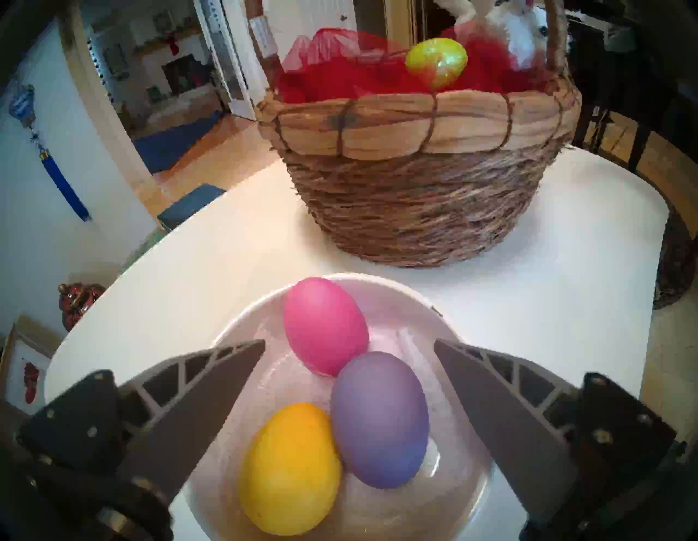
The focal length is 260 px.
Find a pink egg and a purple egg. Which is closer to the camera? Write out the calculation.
Pink egg: at (325, 325), depth ≈ 12.3 cm
Purple egg: at (380, 419), depth ≈ 9.6 cm
Compare the depths: 9.6 < 12.3
Closer: purple egg
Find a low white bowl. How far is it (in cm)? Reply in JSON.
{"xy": [393, 333], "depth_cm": 15.4}
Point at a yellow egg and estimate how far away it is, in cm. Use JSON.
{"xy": [291, 468], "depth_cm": 8.9}
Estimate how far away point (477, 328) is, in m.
0.173
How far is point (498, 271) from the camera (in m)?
0.201
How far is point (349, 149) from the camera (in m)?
0.130
